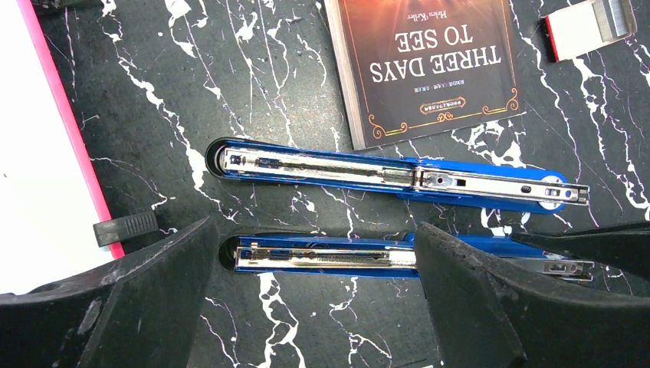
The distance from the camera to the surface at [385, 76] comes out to 0.233 m.
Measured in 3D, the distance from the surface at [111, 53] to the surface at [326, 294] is 0.224 m.
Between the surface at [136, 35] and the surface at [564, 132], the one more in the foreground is the surface at [136, 35].
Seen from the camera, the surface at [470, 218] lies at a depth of 0.269 m.
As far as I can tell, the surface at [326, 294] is 0.251 m from the camera.
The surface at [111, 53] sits 0.215 m from the camera.
